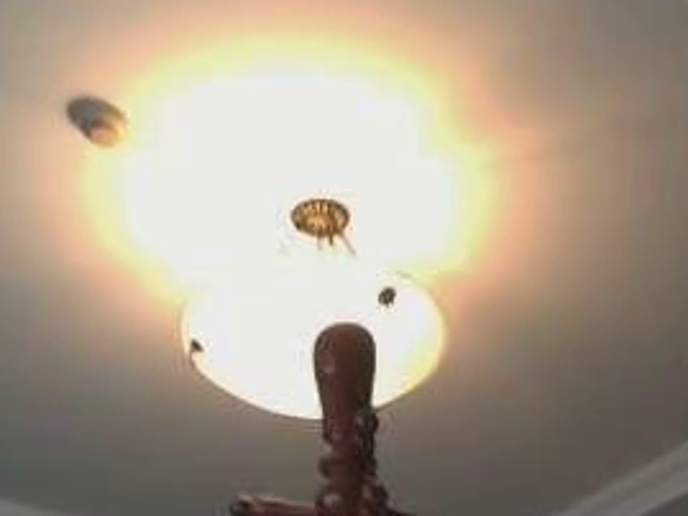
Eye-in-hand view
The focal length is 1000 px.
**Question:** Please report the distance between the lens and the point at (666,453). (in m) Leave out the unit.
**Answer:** 3.414

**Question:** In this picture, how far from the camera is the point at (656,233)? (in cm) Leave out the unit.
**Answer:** 248.3

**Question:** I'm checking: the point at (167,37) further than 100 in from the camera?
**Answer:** no

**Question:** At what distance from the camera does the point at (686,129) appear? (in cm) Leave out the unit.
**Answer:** 220.4

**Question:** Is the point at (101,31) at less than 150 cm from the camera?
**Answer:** no

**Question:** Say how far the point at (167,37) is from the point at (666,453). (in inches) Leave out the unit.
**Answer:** 90.2

